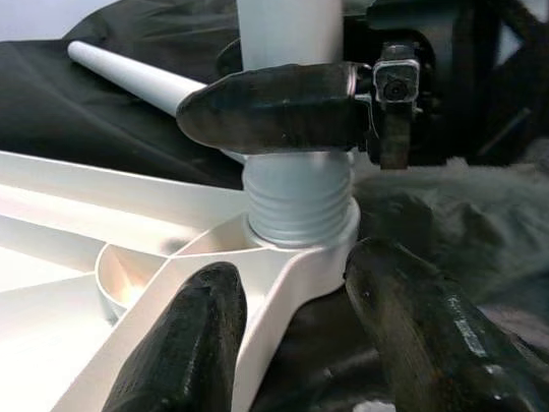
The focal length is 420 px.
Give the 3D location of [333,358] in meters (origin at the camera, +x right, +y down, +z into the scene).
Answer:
(0.024, 0.062, 0.163)

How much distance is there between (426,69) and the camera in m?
0.110

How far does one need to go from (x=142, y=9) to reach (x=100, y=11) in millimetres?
59

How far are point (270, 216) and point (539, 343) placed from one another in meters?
0.117

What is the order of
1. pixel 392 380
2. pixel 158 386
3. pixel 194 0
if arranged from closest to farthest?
pixel 158 386, pixel 392 380, pixel 194 0

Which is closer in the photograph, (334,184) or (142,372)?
(142,372)

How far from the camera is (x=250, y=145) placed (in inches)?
5.24

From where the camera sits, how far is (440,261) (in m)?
0.195

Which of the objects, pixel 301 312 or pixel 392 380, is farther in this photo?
pixel 301 312

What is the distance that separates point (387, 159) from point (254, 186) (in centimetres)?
6.4

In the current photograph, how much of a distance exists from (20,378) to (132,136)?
0.187m

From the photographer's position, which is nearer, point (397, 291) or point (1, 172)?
point (397, 291)

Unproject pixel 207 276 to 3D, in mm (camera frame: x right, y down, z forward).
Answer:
(-15, 16, 88)

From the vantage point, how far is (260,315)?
14.6 centimetres

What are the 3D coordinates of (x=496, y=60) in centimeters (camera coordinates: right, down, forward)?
(5.6, -3.7, 10.5)

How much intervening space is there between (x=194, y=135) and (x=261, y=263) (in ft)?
0.202

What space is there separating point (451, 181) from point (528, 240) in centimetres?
5.2

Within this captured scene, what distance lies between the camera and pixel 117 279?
0.179m

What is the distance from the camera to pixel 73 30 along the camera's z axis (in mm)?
508

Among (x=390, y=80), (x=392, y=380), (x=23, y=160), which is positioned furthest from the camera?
(x=23, y=160)

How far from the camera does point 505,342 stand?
61mm

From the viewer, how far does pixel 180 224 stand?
0.231 metres

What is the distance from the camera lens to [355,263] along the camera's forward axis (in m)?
0.097
